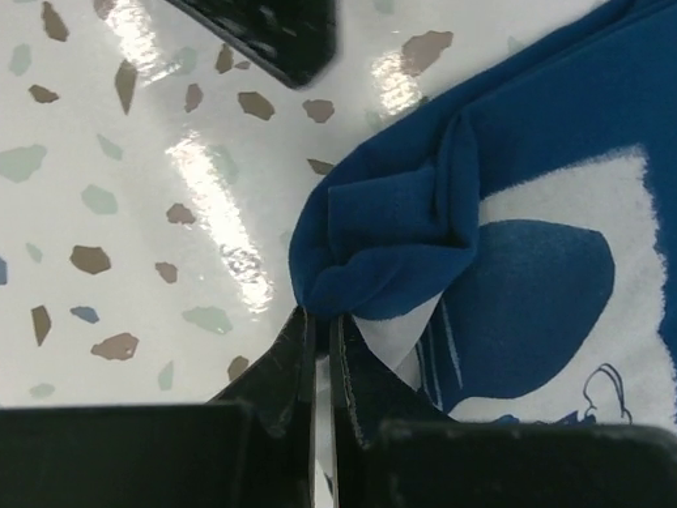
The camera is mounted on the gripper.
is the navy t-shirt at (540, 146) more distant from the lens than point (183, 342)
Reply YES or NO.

NO

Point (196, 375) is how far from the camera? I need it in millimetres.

219 mm from the camera.

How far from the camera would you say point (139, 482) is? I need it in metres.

Looks like 0.031 m.

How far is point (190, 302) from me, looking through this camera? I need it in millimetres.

209 mm from the camera.

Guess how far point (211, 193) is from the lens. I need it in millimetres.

Maybe 196 mm.

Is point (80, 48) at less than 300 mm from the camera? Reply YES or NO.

YES

